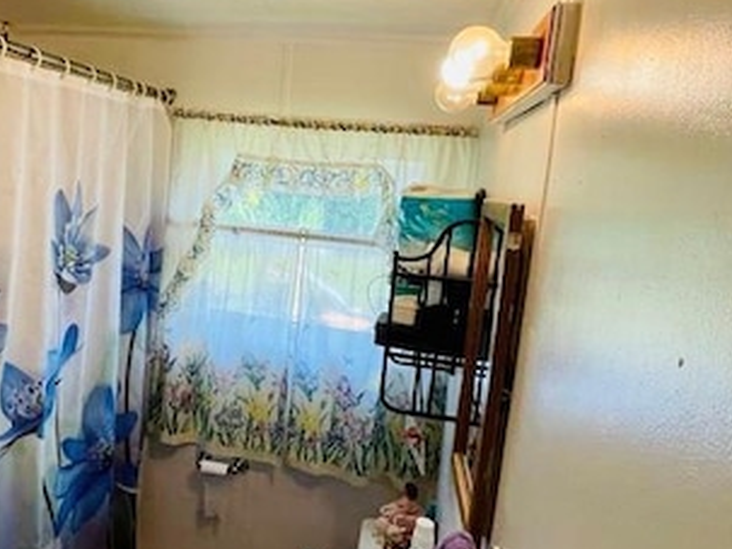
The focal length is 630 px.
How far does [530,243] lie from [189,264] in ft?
4.52

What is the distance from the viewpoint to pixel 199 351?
220 centimetres

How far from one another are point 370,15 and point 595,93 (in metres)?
1.19

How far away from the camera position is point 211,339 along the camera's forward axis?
2198 millimetres

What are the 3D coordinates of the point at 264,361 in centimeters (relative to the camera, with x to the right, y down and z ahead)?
(-37, 30, 220)

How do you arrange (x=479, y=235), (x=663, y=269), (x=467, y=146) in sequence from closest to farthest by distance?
(x=663, y=269), (x=479, y=235), (x=467, y=146)

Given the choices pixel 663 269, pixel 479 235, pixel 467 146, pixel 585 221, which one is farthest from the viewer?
pixel 467 146

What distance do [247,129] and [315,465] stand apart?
1.18 meters

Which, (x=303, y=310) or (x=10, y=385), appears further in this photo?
(x=303, y=310)

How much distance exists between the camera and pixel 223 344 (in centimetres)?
220

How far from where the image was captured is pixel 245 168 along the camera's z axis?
2.11m

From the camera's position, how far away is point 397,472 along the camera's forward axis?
2230mm

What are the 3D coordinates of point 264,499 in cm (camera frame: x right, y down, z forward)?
(-39, 81, 231)

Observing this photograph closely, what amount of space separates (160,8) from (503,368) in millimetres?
1453

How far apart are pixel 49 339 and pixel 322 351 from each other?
3.07 ft

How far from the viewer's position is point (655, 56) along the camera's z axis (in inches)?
25.4

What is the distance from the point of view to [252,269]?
215 centimetres

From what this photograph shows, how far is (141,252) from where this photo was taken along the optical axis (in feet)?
6.59

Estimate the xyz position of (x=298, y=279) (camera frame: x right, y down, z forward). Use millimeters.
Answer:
(-250, 12, 2146)

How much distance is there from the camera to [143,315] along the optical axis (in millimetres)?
2093

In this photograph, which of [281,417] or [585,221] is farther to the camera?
[281,417]

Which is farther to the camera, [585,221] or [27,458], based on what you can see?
[27,458]

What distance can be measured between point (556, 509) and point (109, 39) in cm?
206
